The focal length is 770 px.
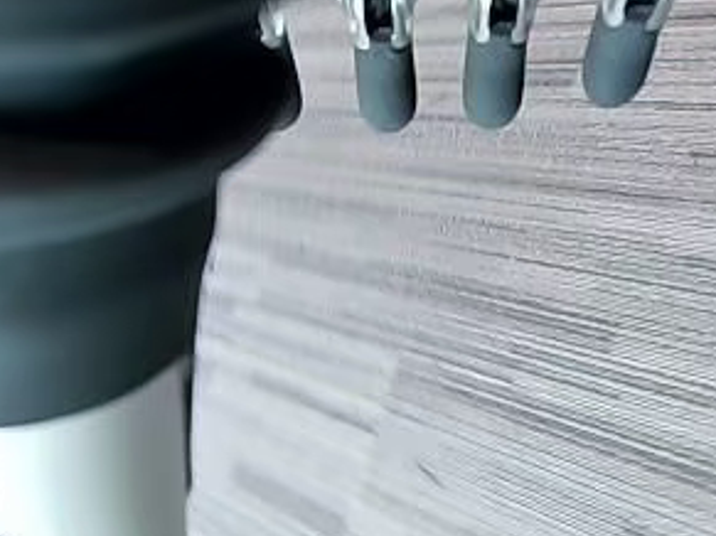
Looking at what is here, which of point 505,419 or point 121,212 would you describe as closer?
point 121,212

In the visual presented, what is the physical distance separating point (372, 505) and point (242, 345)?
304 mm

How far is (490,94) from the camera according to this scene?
17.3cm

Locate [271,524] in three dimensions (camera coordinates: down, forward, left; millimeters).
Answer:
(308, 923, 103)

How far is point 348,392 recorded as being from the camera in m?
0.897

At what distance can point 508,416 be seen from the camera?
75.9 centimetres

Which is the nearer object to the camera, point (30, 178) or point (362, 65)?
point (30, 178)

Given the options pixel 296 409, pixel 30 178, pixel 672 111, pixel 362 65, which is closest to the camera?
pixel 30 178

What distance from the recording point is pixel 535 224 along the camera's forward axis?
0.791m

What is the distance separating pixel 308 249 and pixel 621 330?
0.427 meters

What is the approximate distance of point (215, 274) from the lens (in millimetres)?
1112

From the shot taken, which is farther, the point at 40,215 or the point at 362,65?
the point at 362,65

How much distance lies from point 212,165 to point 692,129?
28.42 inches

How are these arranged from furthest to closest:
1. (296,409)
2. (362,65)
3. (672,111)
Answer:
(296,409)
(672,111)
(362,65)

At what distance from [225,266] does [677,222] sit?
624mm

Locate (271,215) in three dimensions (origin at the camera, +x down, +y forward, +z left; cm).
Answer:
(-7.3, 106.5, 11.9)

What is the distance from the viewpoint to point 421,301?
860 mm

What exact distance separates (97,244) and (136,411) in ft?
0.055

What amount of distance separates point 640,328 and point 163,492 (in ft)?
2.207

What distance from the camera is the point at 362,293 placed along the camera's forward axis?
3.015 ft

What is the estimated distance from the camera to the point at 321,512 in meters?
0.880

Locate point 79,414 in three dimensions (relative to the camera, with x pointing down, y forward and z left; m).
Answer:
(0.012, 0.063, 0.023)

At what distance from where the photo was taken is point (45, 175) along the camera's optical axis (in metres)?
0.054
